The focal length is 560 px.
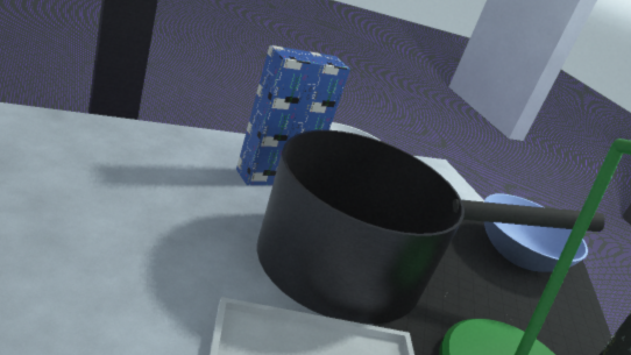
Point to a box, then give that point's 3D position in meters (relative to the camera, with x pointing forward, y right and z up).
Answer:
[289, 107], at (0.678, -0.030, 0.083)

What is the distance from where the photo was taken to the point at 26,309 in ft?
1.513

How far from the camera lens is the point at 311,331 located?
52.1cm

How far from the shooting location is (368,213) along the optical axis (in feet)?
2.319

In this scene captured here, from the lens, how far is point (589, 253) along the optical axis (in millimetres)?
2255

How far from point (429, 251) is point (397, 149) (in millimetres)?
175

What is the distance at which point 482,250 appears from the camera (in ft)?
2.463

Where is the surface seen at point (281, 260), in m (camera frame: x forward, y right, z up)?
(0.554, -0.033, -0.081)

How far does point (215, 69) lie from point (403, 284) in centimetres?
236.7

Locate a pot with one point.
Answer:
(357, 253)

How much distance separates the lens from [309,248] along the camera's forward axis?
0.526 meters

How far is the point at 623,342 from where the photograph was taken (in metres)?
0.525

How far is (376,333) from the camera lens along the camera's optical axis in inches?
21.11

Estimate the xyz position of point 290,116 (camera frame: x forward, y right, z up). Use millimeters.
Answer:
(687, -29, 73)

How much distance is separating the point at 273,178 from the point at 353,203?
0.109 m
